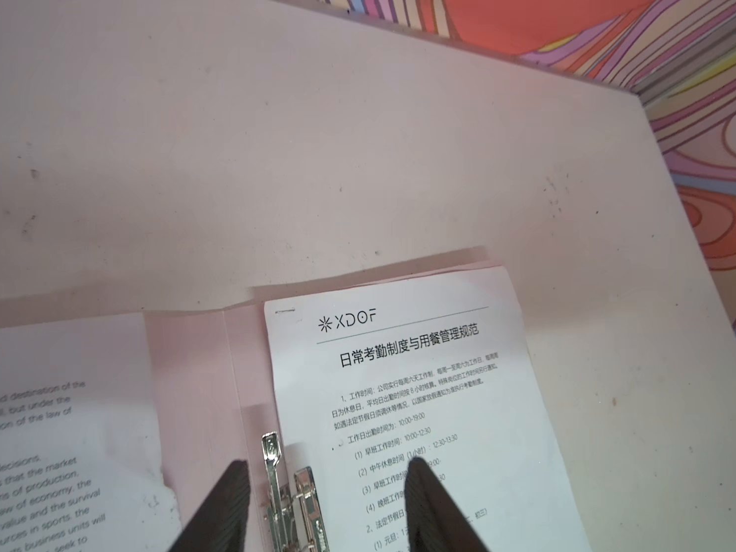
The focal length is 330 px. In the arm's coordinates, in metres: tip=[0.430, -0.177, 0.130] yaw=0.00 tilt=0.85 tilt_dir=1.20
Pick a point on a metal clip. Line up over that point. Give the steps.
Metal clip: at (281, 517)
Where the gripper would land: (244, 446)
Offset right in the picture ≈ 0.024 m
Offset up in the picture ≈ -0.037 m
Picture right, in the arm's axes = (cos(yaw), sin(yaw)) = (cos(0.00), sin(0.00)) = (1.000, 0.000)
Picture up, in the arm's axes = (-sin(yaw), cos(yaw)) = (0.000, 1.000)
Move = offset right × picture right + offset up × picture up = 0.024 × (1.000, 0.000) + (-0.037) × (0.000, 1.000) = (0.024, -0.037) m
New position = tip + move = (0.430, -0.177) + (0.024, -0.037) = (0.454, -0.214) m
Length of the move = √(0.024² + (-0.037)²) = 0.044 m
Lined up before the move (within 0.02 m)? 0.044 ≥ 0.02, so no
